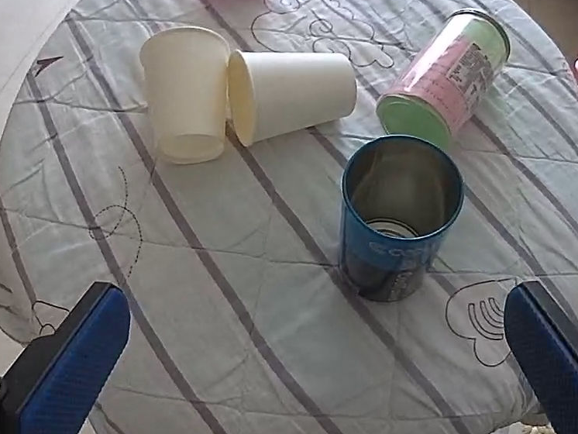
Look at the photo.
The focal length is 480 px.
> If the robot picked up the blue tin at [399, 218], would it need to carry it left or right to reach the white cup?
Left
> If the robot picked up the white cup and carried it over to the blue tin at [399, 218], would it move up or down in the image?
Down
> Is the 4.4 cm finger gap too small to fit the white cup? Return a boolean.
True
